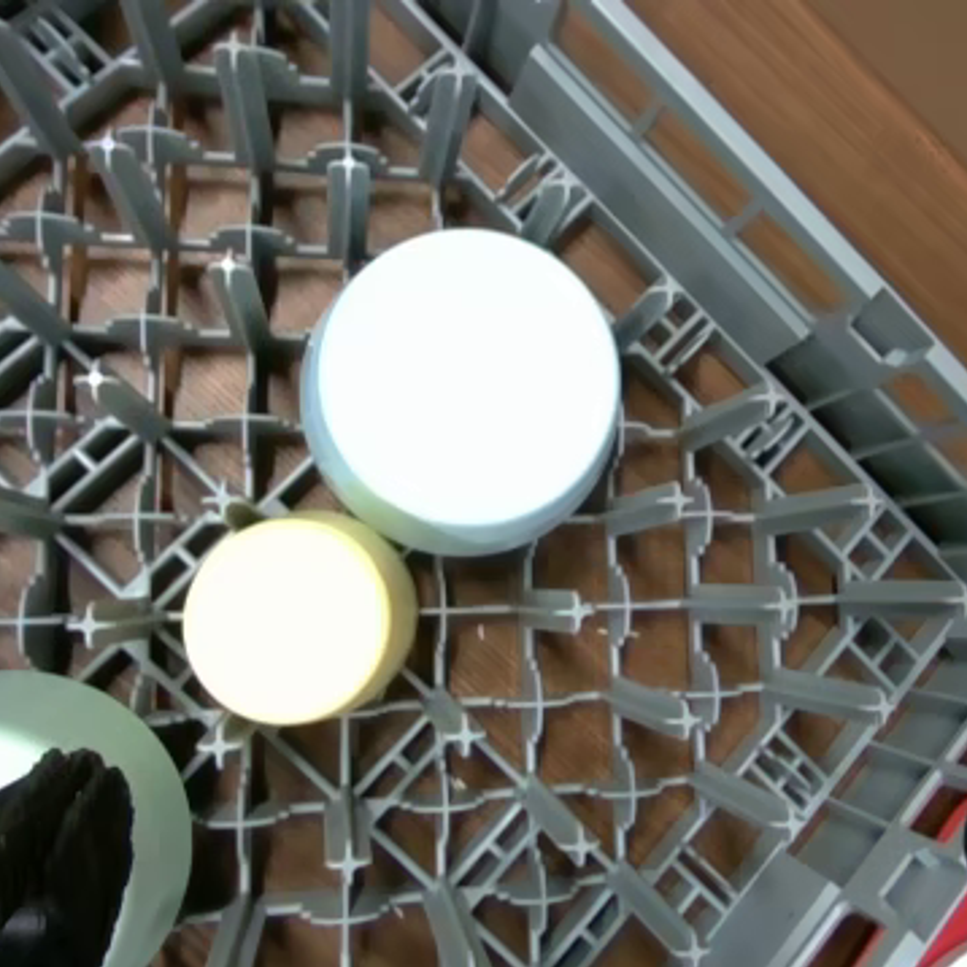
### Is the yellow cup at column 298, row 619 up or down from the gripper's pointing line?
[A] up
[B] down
[B]

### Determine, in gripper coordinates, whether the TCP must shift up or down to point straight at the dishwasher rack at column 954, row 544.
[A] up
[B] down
[B]

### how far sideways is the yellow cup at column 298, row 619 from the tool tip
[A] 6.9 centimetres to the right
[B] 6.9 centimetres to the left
[B]

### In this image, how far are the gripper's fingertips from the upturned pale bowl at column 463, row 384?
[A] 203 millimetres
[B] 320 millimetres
[A]

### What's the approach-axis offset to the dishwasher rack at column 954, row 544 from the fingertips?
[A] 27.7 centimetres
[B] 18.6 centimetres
[A]

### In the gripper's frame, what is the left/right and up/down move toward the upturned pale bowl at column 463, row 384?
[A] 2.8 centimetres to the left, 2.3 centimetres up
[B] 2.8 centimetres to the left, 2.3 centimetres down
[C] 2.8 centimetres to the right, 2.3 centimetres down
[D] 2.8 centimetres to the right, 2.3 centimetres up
[B]

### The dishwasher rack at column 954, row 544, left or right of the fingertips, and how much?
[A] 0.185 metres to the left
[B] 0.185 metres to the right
[B]

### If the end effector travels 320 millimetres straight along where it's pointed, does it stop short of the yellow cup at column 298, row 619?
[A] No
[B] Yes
[A]

